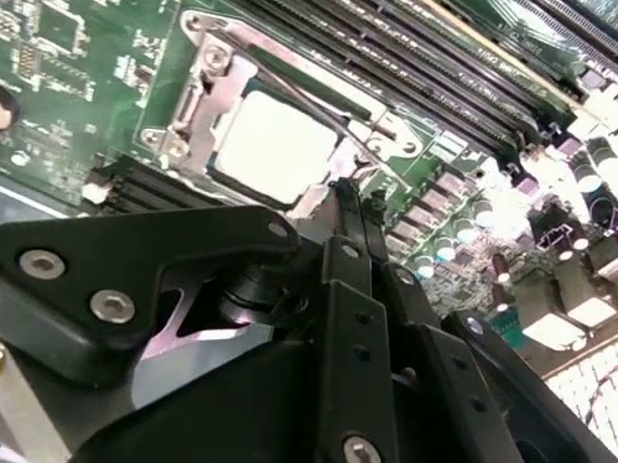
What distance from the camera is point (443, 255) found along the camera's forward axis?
0.226m

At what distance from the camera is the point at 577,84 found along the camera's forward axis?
174 mm

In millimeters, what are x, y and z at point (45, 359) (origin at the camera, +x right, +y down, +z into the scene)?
(-38, 18, 69)

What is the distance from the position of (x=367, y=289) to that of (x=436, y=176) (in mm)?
111

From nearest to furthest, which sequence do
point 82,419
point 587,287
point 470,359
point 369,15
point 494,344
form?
1. point 82,419
2. point 470,359
3. point 494,344
4. point 369,15
5. point 587,287

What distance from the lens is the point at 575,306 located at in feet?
0.691

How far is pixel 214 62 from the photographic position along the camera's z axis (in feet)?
0.590

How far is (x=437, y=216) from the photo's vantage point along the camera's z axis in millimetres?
220

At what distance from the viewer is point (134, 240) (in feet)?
0.284

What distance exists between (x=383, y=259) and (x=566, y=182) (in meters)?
0.117

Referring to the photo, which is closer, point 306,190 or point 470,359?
point 470,359

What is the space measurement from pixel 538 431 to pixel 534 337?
5.60 inches

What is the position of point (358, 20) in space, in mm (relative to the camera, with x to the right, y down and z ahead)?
(17, -71, 167)

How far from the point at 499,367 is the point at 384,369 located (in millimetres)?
39

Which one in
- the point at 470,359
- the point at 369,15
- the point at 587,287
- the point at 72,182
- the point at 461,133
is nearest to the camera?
the point at 470,359

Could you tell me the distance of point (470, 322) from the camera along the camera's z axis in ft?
0.387

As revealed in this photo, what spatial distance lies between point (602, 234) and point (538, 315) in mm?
45

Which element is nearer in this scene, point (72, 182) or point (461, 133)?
point (461, 133)

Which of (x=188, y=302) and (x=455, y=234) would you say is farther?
(x=455, y=234)

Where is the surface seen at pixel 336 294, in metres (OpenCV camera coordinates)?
(0.005, 0.012, 0.093)

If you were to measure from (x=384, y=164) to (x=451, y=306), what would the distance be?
0.319ft

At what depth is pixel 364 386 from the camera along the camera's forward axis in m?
0.073

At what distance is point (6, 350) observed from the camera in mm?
69
